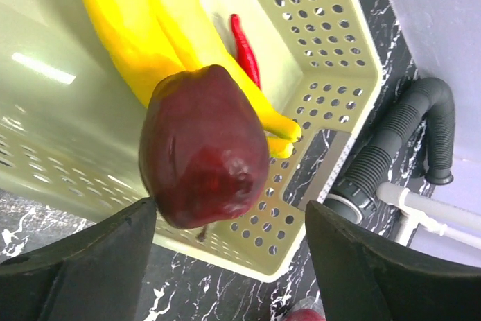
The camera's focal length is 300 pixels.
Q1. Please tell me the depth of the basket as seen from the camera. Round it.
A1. The picture puts the basket at a depth of 0.18 m.

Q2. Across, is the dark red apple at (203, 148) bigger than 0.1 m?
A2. no

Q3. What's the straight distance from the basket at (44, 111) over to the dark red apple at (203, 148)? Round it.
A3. The dark red apple at (203, 148) lies at a distance from the basket at (44, 111) of about 0.12 m.

